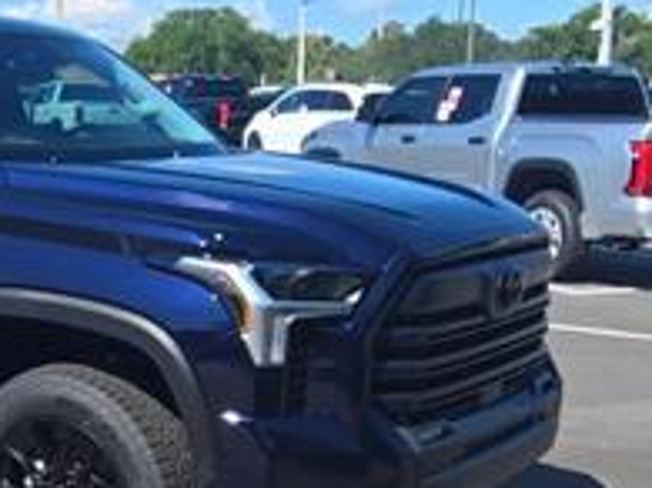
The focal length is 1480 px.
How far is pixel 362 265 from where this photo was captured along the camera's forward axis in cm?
410

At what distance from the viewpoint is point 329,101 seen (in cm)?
2758

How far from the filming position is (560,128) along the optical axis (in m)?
13.3

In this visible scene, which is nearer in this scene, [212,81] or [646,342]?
[646,342]

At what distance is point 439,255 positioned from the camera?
4351 millimetres

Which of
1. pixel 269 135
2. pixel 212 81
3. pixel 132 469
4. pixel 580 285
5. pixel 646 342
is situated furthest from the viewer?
pixel 212 81

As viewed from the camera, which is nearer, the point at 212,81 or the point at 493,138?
the point at 493,138

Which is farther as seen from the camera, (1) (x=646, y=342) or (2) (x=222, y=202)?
(1) (x=646, y=342)

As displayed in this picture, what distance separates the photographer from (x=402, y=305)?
4.19 m

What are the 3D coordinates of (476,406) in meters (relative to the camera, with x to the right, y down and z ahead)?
(0.45, 0.50, 4.65)

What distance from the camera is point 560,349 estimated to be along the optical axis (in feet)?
32.3

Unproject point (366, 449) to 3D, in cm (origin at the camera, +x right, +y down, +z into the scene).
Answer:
(11, 55, 405)

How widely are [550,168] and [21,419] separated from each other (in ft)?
31.1

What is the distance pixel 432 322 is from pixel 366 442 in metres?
0.47

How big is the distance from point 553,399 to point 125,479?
1.66 m

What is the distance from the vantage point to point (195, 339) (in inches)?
157

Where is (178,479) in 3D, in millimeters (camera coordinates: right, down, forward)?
(-402, 654, 4087)

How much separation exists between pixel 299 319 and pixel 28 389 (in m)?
0.88

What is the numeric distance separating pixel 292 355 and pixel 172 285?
1.24ft

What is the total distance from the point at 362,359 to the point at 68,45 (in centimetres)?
232

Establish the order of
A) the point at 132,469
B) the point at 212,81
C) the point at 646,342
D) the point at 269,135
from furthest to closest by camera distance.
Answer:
the point at 212,81, the point at 269,135, the point at 646,342, the point at 132,469

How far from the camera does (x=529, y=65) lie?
13722 millimetres

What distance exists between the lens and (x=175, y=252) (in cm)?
404
